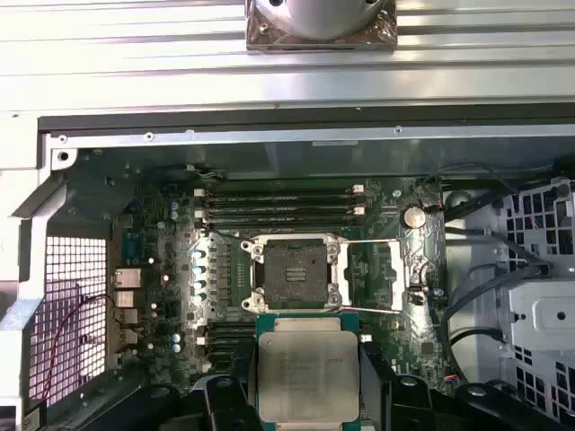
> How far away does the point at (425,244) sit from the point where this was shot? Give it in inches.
13.3
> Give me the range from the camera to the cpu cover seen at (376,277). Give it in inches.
13.2
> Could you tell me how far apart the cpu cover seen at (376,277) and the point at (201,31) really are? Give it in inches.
9.8
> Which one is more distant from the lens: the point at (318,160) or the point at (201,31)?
point at (318,160)
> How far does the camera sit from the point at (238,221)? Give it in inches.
13.5
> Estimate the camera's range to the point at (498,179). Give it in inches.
12.6
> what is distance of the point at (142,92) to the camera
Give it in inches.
8.1
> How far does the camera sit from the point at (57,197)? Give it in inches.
8.4
